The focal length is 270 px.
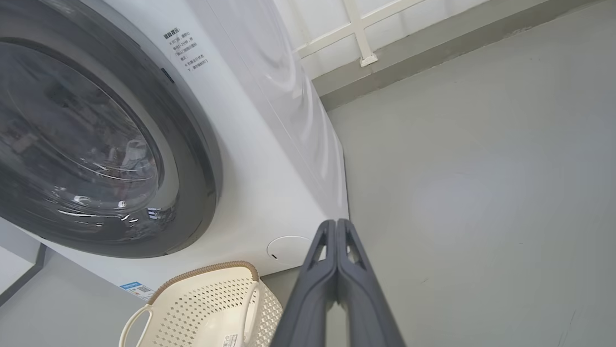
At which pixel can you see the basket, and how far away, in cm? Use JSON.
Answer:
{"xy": [193, 312], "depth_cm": 58.8}

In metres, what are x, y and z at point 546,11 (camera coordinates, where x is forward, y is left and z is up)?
(0.803, -0.769, 0.524)

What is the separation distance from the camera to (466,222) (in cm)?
46.1

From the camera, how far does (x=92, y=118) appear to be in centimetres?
40.9

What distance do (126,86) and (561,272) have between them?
0.59 m

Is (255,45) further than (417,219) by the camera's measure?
No

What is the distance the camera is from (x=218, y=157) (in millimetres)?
382

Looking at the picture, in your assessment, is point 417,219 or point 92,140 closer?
point 92,140

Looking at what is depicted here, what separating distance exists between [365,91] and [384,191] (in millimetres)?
508

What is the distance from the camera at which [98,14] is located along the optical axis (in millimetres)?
274

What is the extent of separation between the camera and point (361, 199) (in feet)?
2.08

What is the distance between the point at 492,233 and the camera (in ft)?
1.39

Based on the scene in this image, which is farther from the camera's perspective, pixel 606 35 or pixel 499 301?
pixel 606 35

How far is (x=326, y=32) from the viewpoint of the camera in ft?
3.20

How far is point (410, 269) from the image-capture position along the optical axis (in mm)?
451

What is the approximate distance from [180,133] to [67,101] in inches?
7.47

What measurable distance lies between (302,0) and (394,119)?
20.21 inches

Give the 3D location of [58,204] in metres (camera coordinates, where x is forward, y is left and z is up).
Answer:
(0.479, 0.429, -0.054)
